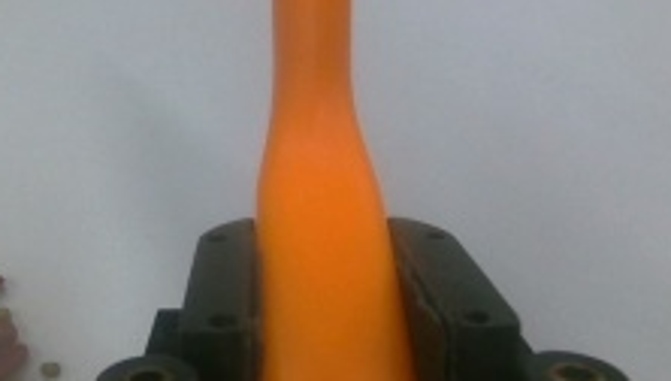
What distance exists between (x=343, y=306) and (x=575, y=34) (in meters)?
0.216

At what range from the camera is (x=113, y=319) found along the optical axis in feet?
0.537

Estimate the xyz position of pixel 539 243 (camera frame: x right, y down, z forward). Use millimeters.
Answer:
(58, 16, 197)

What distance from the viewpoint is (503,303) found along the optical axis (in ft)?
0.265

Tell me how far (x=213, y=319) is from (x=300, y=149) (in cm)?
3.6

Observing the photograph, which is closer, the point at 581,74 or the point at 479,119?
the point at 479,119

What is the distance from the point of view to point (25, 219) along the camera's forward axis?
0.182 metres

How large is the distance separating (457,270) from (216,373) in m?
0.036

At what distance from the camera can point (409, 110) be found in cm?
23.0

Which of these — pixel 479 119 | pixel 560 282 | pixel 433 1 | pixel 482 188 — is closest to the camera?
pixel 560 282

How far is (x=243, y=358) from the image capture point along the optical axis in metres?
0.075

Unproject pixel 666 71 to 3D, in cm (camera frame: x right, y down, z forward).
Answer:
(12.0, -4.3, 25.8)

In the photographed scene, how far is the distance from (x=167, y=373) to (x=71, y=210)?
132 millimetres

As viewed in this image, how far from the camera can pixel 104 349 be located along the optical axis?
15.8 centimetres

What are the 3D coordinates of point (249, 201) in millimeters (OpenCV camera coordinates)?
(-26, 3, 195)

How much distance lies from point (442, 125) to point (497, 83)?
32mm

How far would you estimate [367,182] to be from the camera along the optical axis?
0.343 feet

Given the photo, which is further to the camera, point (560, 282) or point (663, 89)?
point (663, 89)

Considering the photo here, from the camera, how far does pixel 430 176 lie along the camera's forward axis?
21.0 cm

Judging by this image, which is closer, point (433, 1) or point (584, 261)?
point (584, 261)

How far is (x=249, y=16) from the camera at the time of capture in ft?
0.848

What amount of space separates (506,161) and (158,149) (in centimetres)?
11.1

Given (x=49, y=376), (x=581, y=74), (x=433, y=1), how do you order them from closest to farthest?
(x=49, y=376)
(x=581, y=74)
(x=433, y=1)
